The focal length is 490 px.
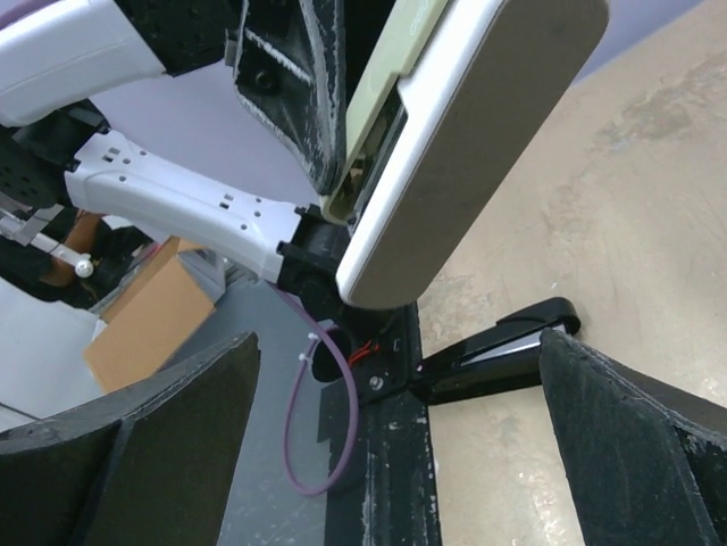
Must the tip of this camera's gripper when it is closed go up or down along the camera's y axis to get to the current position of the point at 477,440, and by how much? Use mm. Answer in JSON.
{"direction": "down", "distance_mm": 105}

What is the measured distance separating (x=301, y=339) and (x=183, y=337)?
242 mm

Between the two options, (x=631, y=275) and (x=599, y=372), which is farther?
(x=631, y=275)

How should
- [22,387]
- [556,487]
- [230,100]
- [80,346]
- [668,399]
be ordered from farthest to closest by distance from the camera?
[80,346]
[22,387]
[230,100]
[556,487]
[668,399]

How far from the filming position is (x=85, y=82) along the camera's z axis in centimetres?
34.7

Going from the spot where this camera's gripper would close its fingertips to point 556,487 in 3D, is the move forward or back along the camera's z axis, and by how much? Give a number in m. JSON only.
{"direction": "forward", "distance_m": 0.174}

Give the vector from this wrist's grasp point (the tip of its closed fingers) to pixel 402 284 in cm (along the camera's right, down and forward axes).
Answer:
(0.3, -2.5, -0.3)

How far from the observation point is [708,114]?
0.428 metres

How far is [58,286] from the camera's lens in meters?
1.663

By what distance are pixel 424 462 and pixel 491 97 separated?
1.189ft

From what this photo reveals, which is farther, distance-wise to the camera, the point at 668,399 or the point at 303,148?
the point at 303,148

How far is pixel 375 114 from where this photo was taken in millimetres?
129

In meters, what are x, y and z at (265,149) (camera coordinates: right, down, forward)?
(-0.142, -0.180, 0.736)

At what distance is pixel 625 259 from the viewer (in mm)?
394

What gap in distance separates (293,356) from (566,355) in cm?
52.9

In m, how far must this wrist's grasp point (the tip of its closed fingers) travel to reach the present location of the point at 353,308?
0.355

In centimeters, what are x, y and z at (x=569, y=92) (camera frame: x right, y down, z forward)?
(25.5, -22.3, 59.3)

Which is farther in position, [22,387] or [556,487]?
[22,387]

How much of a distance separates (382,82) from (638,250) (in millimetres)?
348

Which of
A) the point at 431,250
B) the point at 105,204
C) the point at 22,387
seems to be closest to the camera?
the point at 431,250

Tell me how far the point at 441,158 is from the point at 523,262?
15.28 inches

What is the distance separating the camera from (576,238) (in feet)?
1.456

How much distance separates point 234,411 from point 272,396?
19.48 inches

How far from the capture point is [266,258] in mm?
452

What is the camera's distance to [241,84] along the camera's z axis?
0.193 m

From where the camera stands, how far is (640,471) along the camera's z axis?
0.082m

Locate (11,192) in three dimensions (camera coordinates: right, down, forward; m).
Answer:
(-0.300, -0.069, 0.443)
